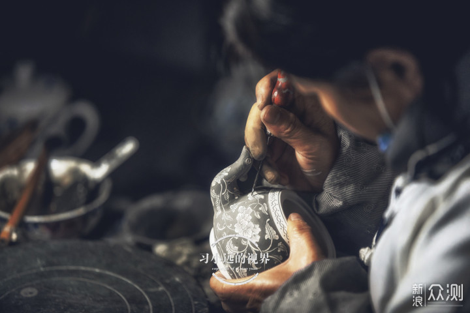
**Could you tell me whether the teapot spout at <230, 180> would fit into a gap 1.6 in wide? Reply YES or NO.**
YES

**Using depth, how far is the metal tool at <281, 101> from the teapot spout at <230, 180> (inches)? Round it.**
Just about 3 in.

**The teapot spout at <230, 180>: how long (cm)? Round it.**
My estimate is 6 cm.

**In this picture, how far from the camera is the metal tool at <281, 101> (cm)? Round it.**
About 58 cm.

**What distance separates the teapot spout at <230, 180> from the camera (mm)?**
It's 612 mm away.

